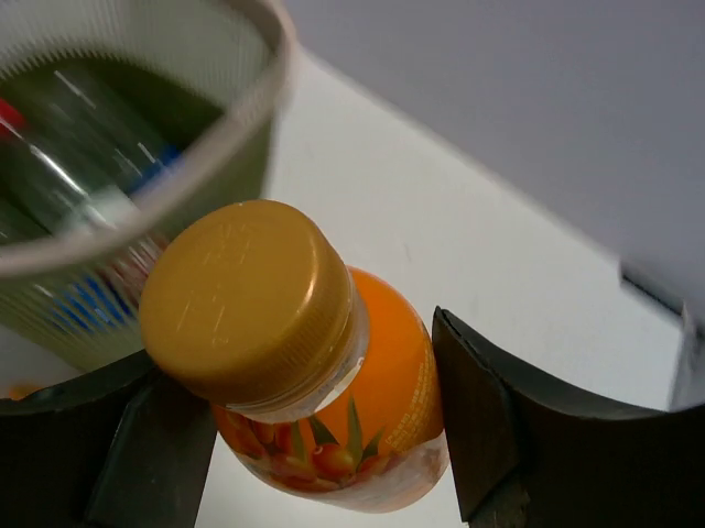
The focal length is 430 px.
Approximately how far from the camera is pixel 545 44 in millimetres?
513

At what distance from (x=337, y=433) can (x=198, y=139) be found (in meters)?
0.372

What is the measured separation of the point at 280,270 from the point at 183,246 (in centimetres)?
2.3

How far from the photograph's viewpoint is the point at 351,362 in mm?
94

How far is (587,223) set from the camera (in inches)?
25.55

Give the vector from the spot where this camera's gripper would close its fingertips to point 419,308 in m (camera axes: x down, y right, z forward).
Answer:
(0.030, 0.087, 0.379)

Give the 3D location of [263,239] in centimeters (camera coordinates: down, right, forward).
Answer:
(-0.6, -1.7, 8.1)

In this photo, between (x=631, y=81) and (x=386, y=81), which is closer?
(x=631, y=81)

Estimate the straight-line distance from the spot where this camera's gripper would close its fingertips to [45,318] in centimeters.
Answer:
19.2

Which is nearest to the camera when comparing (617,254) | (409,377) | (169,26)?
(409,377)

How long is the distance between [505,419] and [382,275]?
1.500 feet

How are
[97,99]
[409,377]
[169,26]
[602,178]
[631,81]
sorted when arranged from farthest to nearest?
[602,178], [631,81], [97,99], [169,26], [409,377]

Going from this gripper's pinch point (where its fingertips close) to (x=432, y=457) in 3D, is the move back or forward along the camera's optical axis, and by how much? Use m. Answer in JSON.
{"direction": "back", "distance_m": 0.026}

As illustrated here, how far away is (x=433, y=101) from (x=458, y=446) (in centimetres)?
62.4

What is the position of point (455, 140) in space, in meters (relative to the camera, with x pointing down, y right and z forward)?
(-0.205, 0.161, 0.677)

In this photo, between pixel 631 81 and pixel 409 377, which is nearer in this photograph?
pixel 409 377

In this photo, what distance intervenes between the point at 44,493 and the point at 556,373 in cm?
56.5

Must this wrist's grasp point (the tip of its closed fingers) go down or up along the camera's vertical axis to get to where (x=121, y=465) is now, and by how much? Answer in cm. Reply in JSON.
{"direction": "down", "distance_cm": 1.7}

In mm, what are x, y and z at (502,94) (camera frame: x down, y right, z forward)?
(-241, 205, 585)

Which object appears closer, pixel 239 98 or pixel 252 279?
pixel 252 279

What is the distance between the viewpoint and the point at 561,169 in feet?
2.013

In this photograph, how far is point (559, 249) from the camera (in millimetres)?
623

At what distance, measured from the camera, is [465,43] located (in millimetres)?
564

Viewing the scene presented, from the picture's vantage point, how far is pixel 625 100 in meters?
0.507

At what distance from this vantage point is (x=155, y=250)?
0.218 metres

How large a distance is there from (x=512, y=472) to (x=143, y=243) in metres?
0.184

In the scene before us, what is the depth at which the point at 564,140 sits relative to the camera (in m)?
0.581
